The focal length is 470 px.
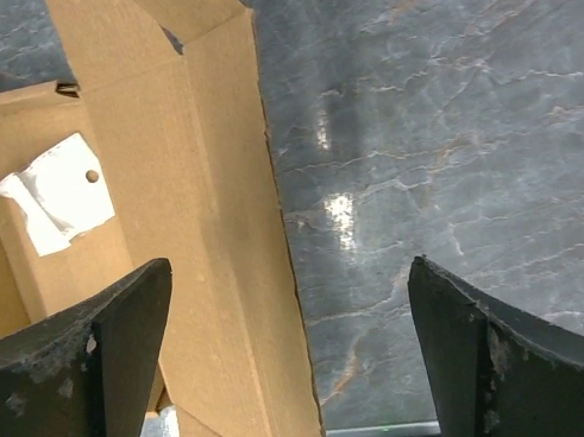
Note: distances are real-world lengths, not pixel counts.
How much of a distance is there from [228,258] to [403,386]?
8.12 inches

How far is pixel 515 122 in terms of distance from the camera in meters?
0.27

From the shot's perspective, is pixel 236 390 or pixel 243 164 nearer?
pixel 243 164

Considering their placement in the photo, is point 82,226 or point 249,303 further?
point 82,226

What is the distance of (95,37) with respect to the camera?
17.6 centimetres

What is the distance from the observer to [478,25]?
0.25 m

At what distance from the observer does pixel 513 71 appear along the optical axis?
0.854ft

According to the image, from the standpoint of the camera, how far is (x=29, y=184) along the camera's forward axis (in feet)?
0.86

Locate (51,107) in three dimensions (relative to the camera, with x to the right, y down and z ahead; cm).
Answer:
(-13.6, -6.3, 26.2)

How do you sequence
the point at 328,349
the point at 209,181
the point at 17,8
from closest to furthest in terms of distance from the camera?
the point at 209,181 < the point at 17,8 < the point at 328,349

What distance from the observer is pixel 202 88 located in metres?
0.14

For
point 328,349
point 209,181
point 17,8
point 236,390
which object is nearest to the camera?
point 209,181

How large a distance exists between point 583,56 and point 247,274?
234mm

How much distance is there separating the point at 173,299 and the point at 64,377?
0.433 ft

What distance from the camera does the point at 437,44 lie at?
25.6 centimetres

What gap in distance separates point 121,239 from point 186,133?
14.7 cm

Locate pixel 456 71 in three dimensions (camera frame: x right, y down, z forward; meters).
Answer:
(0.093, -0.083, 0.260)

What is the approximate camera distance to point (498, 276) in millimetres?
295

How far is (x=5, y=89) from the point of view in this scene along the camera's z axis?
0.26 m

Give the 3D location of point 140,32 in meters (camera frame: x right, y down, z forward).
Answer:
(-0.051, -0.063, 0.156)

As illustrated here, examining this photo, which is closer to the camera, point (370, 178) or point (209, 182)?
point (209, 182)

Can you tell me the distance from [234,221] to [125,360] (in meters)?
0.06

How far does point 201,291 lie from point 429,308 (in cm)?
9.7
